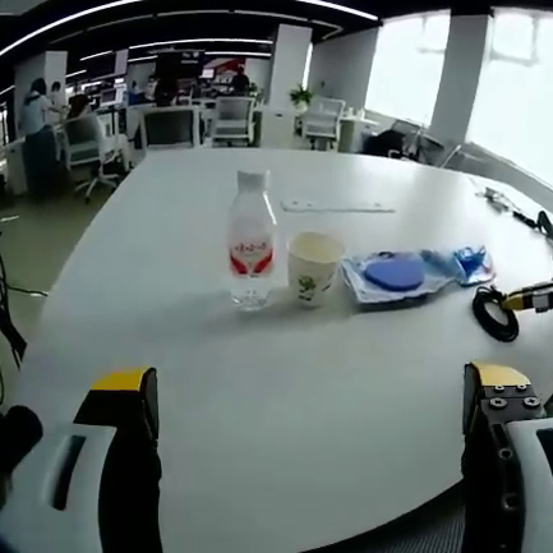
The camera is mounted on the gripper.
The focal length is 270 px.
To fit around the paper cup, the fingers should spread 6.0 cm.
The object referred to as the paper cup is roughly 9.3 cm long.
Between the blue disc seen at (393, 275) and the paper cup seen at (319, 265), the distance is 16.7 cm.
